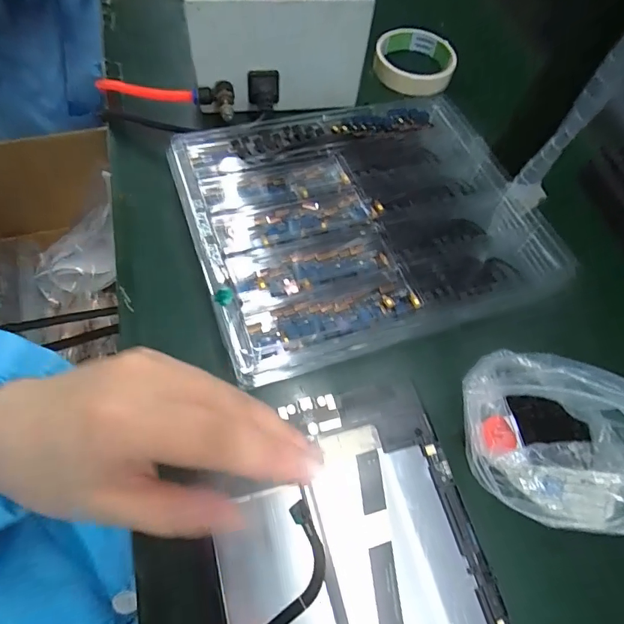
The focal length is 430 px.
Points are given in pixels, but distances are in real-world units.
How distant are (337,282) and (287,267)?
0.131ft

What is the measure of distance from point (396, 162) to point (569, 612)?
1.541 ft

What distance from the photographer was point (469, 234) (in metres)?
0.356

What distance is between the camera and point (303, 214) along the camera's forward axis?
346 mm

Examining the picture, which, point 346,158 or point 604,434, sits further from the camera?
point 346,158

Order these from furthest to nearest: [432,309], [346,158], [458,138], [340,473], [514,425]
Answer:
[458,138], [346,158], [432,309], [514,425], [340,473]

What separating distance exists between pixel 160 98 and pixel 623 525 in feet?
1.584

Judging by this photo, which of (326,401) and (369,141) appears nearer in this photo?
(326,401)

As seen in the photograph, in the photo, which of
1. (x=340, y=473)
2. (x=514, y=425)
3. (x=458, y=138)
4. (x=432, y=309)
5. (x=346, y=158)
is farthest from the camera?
(x=458, y=138)

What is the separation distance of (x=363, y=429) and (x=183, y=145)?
0.275 meters

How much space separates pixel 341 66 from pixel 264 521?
0.398m

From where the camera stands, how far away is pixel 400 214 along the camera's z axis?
0.343 m

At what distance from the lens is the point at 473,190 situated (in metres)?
0.383

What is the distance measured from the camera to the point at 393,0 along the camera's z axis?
734 millimetres

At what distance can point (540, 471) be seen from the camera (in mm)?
264

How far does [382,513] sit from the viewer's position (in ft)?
0.825

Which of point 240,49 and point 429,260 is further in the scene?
point 240,49

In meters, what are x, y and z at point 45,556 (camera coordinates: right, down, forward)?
(-0.177, 0.163, 0.286)

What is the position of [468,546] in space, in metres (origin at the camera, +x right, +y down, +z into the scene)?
(0.090, 0.135, 0.246)

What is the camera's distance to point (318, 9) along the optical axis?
35.9 centimetres

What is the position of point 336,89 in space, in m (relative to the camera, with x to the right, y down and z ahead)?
(0.025, -0.226, 0.436)

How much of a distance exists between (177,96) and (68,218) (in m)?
0.439

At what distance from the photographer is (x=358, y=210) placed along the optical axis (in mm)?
349
